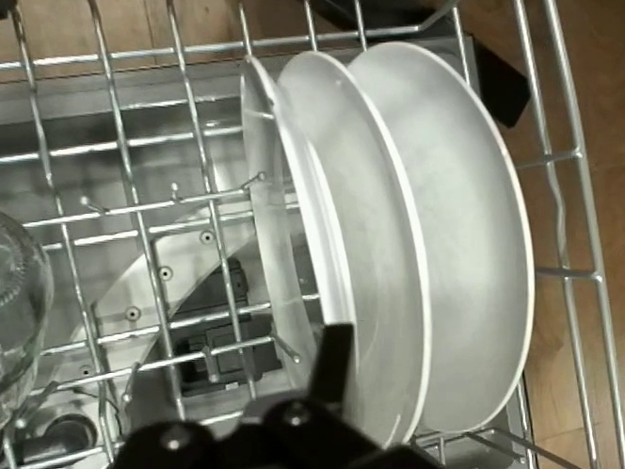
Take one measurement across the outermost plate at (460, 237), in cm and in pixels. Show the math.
Actual span ≈ 17.1 cm
Edge pixels: (420, 47), (491, 420)
Apparent span = √((491 - 420)² + (420 - 47)²) = 380 px
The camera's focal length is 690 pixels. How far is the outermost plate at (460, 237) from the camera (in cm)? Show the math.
Depth = focal length · actual span / apparent span = 690 · 17.1 / 380 = 31.1 cm
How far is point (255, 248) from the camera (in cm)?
43.9
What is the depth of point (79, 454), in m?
0.374
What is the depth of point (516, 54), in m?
1.114
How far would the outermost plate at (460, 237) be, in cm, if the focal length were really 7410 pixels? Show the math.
Depth = focal length · actual span / apparent span = 7410 · 17.1 / 380 = 333.5 cm
